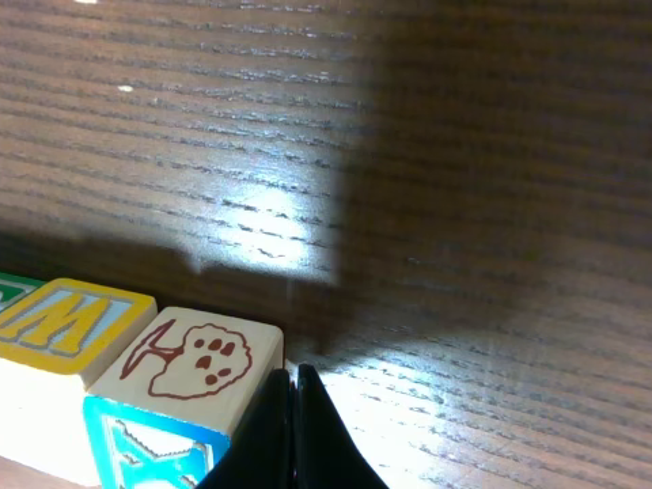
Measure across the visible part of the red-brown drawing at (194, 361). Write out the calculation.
True span ≈ 2.5 cm
Endpoints: (130, 354), (250, 367)
Span in the image = √((250 − 130)² + (367 − 354)²) = 121 px
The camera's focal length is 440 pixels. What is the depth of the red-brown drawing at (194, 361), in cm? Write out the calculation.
Distance from the camera = focal length × true span ÷ span in the image = 440 × 2.5 ÷ 121 = 9.1 cm
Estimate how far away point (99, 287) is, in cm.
10.8
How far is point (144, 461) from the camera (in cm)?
8.5
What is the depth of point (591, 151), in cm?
7.0
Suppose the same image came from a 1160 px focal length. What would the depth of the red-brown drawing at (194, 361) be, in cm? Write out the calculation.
Distance from the camera = focal length × true span ÷ span in the image = 1160 × 2.5 ÷ 121 = 24.0 cm
